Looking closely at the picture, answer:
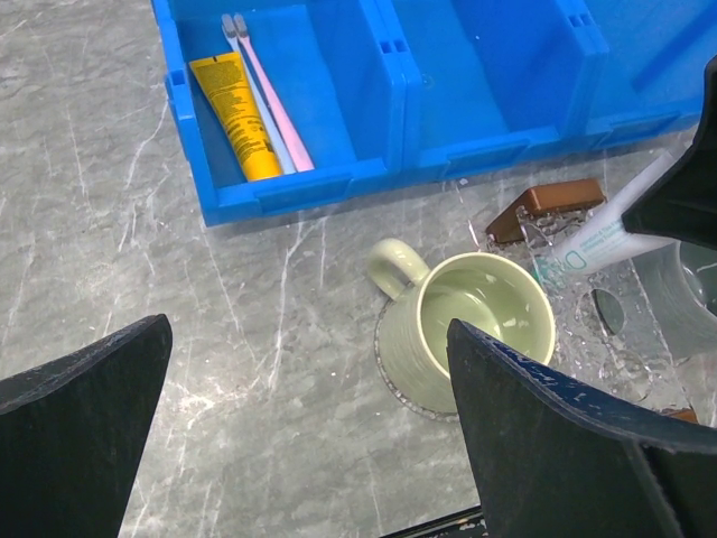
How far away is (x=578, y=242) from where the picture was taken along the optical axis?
1.135ft

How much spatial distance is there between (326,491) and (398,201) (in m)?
0.240

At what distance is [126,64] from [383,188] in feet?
0.858

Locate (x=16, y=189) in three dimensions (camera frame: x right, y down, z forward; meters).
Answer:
(-0.276, -0.064, 0.370)

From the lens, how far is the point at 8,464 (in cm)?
7.0

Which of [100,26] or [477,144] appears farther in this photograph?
[100,26]

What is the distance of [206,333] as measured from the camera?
1.185ft

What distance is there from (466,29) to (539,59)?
0.121m

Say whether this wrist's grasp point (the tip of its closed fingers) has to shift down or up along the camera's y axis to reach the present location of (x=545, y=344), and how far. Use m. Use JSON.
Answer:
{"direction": "down", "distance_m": 0.029}

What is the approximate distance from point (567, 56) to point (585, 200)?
0.372 feet

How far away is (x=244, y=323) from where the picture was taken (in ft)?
1.210

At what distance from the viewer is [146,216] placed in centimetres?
38.2

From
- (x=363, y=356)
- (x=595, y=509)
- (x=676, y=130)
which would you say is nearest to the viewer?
(x=595, y=509)

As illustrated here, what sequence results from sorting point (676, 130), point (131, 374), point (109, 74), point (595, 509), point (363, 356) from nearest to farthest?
point (595, 509), point (131, 374), point (363, 356), point (109, 74), point (676, 130)

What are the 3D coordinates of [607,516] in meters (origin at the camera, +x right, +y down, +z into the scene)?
(0.034, 0.034, 0.067)

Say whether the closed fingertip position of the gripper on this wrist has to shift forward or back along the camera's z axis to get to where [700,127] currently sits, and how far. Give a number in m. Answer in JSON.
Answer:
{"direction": "forward", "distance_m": 0.078}

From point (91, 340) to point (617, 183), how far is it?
0.481m

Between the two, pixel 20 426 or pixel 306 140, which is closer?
pixel 20 426

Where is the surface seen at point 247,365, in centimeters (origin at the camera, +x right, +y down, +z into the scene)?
(-8.4, 7.3, 35.9)

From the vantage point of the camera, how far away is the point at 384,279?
1.211 ft

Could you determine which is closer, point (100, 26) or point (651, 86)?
point (100, 26)

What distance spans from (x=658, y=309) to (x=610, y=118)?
0.552 ft

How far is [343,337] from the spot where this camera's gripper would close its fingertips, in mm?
233

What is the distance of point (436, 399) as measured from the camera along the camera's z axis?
332mm

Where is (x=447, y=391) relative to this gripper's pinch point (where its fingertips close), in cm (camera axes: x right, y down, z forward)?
(7.1, 5.9, 15.8)

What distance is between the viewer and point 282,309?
37.7 cm

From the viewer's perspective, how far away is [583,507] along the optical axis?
0.239 ft
